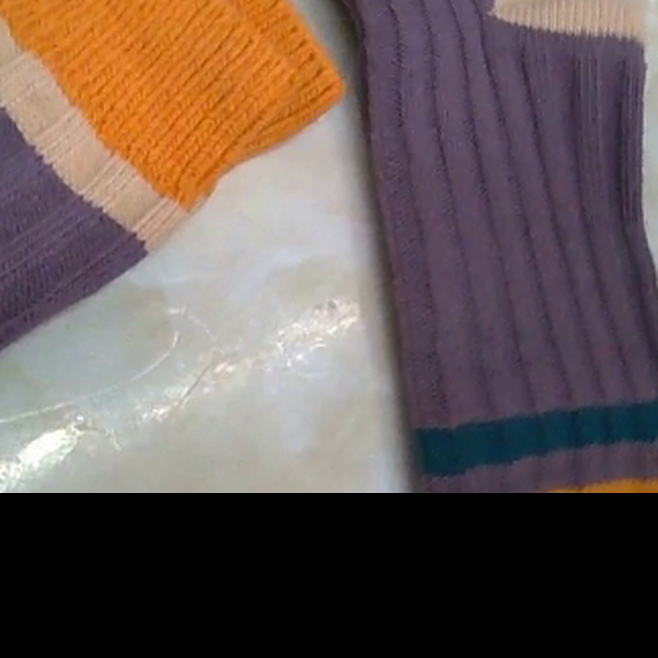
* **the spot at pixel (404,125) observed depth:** 8.0 inches
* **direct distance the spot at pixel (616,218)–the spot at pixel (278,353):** 4.6 inches
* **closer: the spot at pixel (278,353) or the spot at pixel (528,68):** the spot at pixel (278,353)
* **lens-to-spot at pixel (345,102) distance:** 7.8 inches
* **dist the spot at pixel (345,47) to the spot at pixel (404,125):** 0.9 inches
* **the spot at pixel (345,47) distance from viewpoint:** 8.0 inches
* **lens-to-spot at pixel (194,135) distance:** 6.3 inches
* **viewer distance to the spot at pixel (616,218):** 9.1 inches
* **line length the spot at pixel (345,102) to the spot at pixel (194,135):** 2.0 inches
